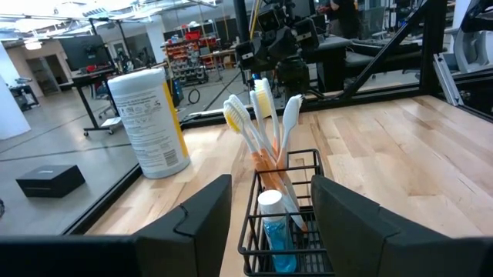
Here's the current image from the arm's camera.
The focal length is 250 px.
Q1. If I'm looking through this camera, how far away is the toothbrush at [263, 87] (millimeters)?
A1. Approximately 253mm.

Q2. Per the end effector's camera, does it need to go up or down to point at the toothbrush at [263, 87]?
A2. Up.

